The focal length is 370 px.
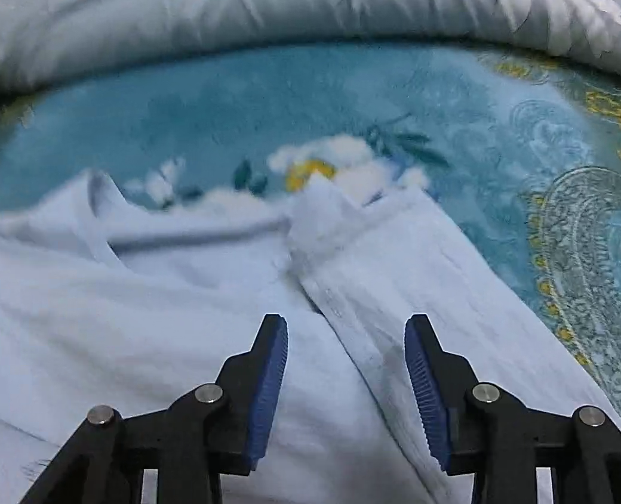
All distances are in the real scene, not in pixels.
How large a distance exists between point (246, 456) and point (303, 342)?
8.4cm

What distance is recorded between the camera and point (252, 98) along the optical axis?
10.30 inches

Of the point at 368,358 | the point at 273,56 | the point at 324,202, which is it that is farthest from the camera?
the point at 273,56

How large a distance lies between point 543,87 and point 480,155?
119 millimetres

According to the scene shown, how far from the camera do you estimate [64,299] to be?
17.4cm

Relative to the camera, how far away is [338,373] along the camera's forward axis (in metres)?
0.141

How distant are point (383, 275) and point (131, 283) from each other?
0.126m

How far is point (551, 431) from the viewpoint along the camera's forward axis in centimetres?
6.3

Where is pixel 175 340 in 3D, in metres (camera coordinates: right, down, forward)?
(-0.061, 0.040, 0.153)

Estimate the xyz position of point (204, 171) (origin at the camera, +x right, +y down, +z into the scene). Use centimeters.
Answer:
(-7.0, -5.2, 22.9)

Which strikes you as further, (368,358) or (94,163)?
(94,163)

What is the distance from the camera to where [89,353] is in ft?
0.520

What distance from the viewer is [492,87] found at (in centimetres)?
24.1

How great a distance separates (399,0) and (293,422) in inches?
12.28

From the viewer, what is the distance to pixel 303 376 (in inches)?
5.56

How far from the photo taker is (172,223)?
0.678 ft

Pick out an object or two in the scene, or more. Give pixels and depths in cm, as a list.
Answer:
- buttoned placket (332, 299): 15.8 cm
